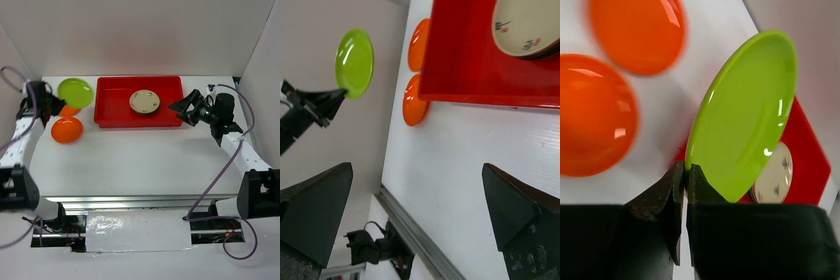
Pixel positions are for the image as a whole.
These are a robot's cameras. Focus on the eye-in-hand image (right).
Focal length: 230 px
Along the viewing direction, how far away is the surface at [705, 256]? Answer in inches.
It's about 1.2 inches away.

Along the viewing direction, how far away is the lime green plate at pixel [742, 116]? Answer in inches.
It's about 7.6 inches away.

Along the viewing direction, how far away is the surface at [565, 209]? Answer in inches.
It's about 1.3 inches away.

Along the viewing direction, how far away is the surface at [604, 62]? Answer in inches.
It's about 11.3 inches away.

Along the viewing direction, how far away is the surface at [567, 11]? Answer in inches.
It's about 10.5 inches away.

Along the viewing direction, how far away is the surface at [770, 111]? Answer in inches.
It's about 8.7 inches away.

